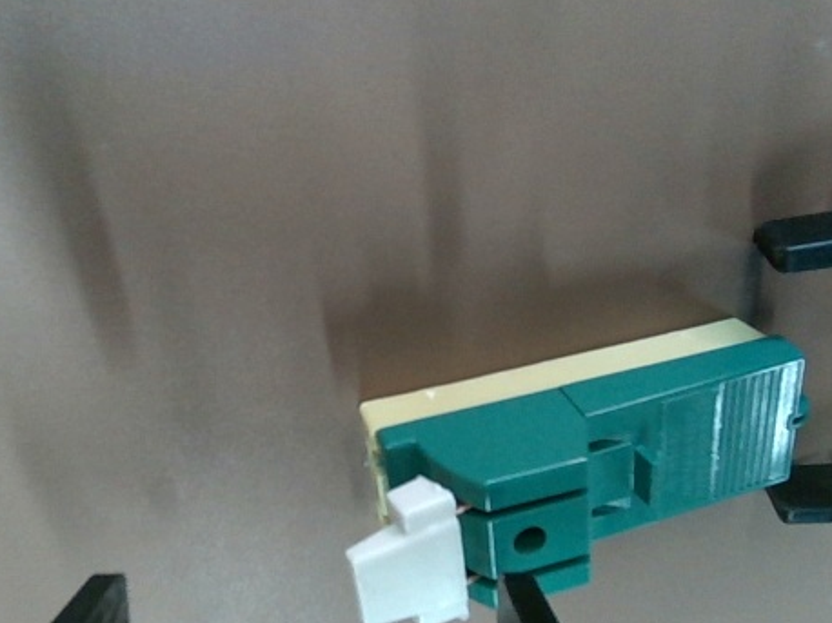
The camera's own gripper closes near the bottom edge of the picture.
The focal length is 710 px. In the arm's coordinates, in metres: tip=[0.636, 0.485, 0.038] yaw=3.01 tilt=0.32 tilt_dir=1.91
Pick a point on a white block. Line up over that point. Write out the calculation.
White block: pixel (409, 571)
Where the gripper would land: (295, 488)
Offset right in the image ≈ 0.023 m
Offset up in the image ≈ 0.006 m (measured in the arm's xy plane; from this camera angle, the point appears below the landing spot)
Image right, in the arm's axes = (cos(yaw), sin(yaw)) = (cos(3.01), sin(3.01)) = (-0.991, 0.131)
Image up, in the arm's axes = (-sin(yaw), cos(yaw)) = (-0.131, -0.991)
Move = offset right * image right + offset up * image up = 0.023 * (-0.991, 0.131) + 0.006 * (-0.131, -0.991) = (-0.024, -0.003) m
Target = tip + move = (0.636, 0.485) + (-0.024, -0.003) = (0.612, 0.482) m
Length of the move = sqrt((-0.024)^2 + (-0.003)^2) = 0.024 m
Lined up to begin with (within 0.02 m)? 0.024 >= 0.02, so no
